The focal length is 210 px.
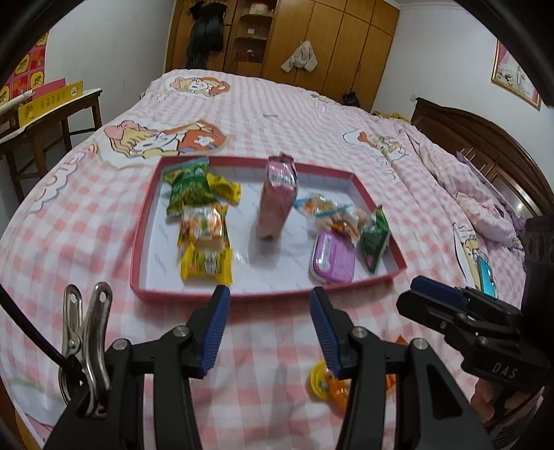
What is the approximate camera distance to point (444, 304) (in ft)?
0.312

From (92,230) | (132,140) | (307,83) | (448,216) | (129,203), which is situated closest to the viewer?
(92,230)

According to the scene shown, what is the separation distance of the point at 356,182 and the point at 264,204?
186mm

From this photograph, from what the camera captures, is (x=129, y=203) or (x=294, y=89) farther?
(x=294, y=89)

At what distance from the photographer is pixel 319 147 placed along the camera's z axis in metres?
0.489

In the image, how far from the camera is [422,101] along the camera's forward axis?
1.401 meters

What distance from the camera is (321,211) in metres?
0.237

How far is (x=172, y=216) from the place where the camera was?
0.692 feet

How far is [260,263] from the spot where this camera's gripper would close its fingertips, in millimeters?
75

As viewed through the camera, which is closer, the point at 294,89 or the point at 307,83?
the point at 294,89

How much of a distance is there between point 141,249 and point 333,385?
197mm

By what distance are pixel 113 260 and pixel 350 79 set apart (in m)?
3.118

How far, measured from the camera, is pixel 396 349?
0.066 meters

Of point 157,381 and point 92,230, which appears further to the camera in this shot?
point 92,230

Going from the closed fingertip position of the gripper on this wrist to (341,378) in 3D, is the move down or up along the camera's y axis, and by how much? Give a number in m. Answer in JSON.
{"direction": "down", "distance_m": 0.019}

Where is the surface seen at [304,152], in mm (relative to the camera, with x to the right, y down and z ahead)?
(81, -185, 435)

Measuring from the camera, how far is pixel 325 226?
23.3 cm

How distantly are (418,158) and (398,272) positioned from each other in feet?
3.068

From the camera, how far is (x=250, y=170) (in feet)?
0.885

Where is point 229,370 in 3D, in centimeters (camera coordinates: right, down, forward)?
(-3.0, 10.4, 14.0)

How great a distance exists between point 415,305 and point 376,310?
10.0 cm

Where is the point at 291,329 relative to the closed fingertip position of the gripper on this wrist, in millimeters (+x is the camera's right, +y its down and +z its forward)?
(21, 46, 41)

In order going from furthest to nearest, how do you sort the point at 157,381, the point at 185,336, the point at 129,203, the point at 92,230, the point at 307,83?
the point at 307,83, the point at 129,203, the point at 92,230, the point at 185,336, the point at 157,381

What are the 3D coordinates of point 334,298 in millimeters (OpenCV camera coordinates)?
(67, 62, 199)

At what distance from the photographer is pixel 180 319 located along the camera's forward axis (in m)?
0.154

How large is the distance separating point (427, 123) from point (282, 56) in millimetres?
1829

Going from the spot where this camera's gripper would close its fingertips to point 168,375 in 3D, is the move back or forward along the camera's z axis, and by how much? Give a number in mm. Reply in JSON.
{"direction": "back", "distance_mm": 78}
